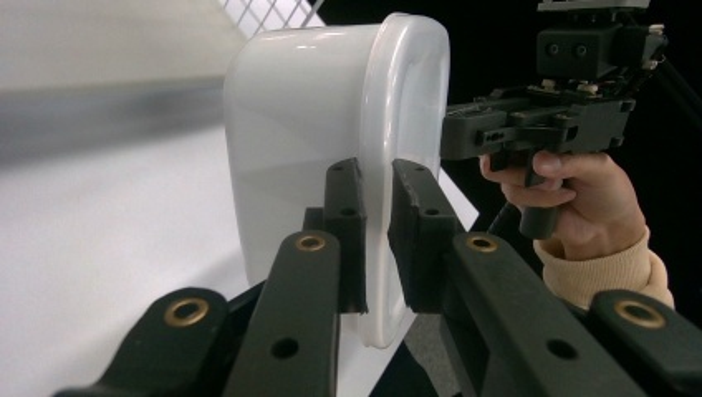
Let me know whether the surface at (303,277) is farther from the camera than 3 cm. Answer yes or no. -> Yes.
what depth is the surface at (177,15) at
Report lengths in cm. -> About 34.7 cm.
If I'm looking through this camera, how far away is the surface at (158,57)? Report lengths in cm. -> About 30.1 cm.
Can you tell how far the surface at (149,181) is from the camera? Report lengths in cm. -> About 25.2 cm.
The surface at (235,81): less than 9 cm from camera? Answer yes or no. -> No.
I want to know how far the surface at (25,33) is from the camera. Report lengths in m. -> About 0.237 m.
